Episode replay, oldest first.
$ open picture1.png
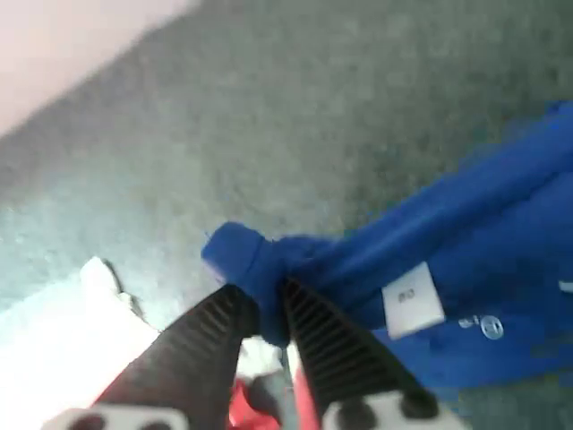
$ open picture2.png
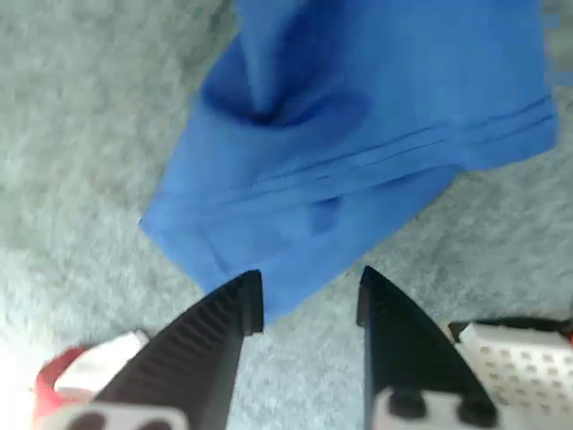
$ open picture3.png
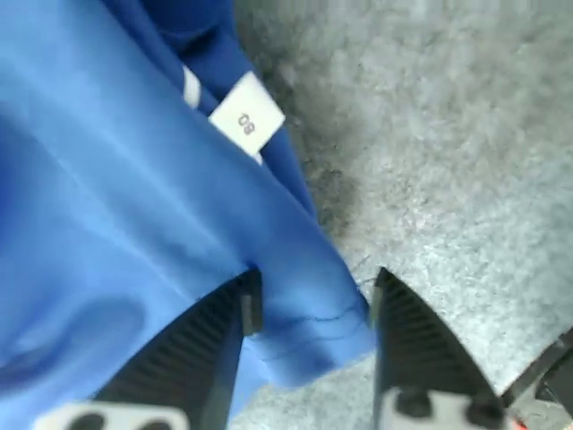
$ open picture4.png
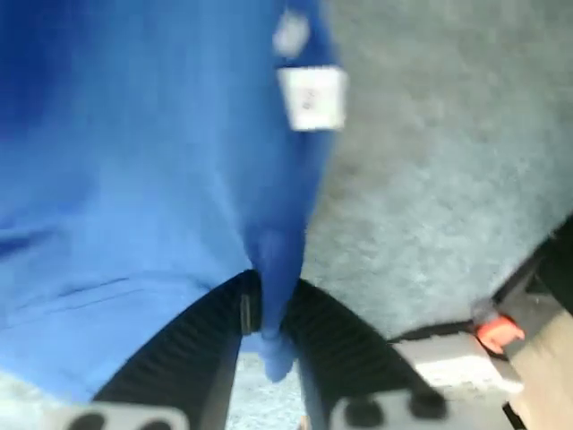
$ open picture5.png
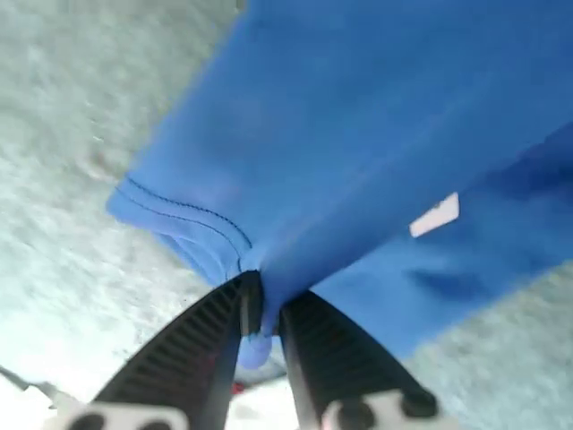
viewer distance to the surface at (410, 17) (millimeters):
139
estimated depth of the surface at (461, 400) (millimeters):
208
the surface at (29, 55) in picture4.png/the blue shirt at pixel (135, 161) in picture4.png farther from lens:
blue shirt at pixel (135, 161) in picture4.png
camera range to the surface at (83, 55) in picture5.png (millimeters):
166
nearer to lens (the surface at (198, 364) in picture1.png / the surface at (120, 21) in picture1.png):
surface at (198, 364) in picture1.png
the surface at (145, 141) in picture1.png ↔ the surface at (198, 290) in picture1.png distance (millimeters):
162
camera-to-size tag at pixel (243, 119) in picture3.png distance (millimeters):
110
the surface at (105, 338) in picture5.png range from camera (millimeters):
213
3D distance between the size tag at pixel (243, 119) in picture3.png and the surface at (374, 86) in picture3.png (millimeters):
40
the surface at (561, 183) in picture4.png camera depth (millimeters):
170
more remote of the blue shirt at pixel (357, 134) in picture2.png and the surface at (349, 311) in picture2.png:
surface at (349, 311) in picture2.png
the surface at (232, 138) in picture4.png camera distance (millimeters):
136
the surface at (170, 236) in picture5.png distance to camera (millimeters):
187
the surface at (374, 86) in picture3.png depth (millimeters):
118
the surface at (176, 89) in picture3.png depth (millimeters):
104
